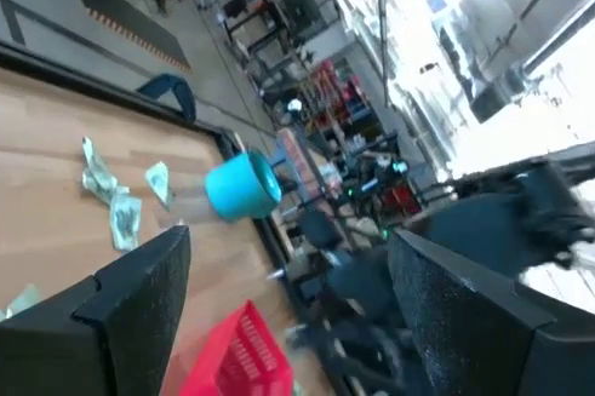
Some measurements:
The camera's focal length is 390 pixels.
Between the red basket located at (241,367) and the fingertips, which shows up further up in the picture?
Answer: the fingertips
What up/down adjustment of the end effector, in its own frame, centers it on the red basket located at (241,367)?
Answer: 30.8cm down
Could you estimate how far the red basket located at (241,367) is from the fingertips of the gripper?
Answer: 40.6cm
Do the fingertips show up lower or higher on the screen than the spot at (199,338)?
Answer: higher
